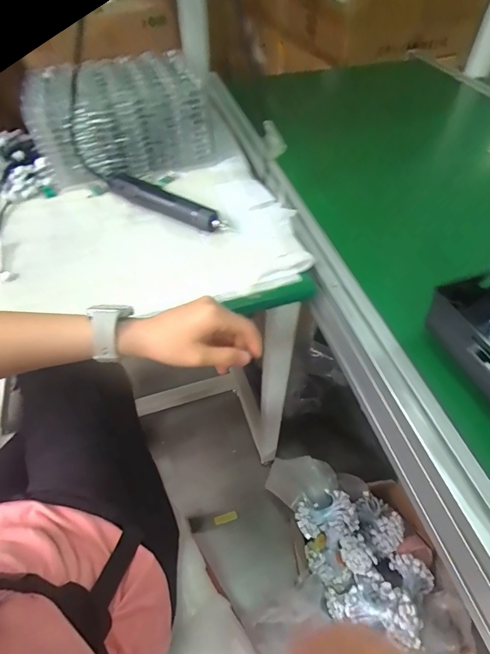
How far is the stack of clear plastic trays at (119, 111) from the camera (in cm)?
63.6
